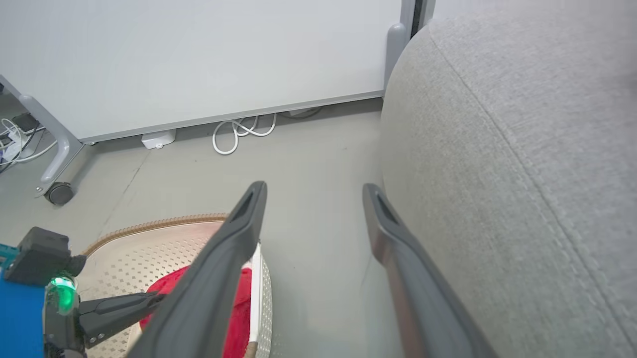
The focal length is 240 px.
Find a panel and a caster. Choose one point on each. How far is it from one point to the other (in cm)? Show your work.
Panel: pixel (199, 60), depth ≈ 55.3 cm
Caster: pixel (58, 193), depth ≈ 62.3 cm
Difference across the image ≈ 52.7 cm
Depth difference = 62.3 − 55.3 = 7.0 cm
Straight-line distance = √(difference across the image² + depth difference²) = √(52.7² + 7.0²) = 53.2 cm
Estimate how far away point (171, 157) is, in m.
0.706
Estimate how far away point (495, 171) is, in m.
0.149
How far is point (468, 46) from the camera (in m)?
0.220
